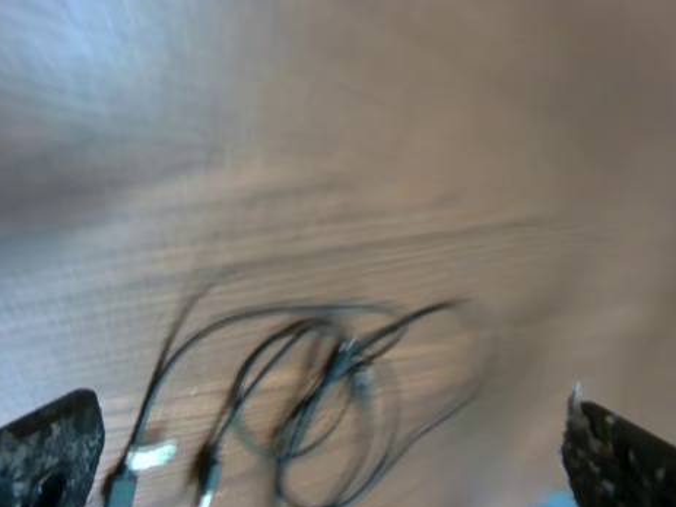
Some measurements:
From the viewpoint of this photo, the spot at (535, 338) is 49 centimeters away.
The camera sees the spot at (362, 246) at a depth of 27 centimeters.
The 3D distance between the spot at (535, 338) and the spot at (362, 246) comes to 30 centimeters.
Measured from the camera, the spot at (146, 117) is 18 centimeters away.
Along the camera's viewing axis, the spot at (422, 254) is 31 centimeters out.
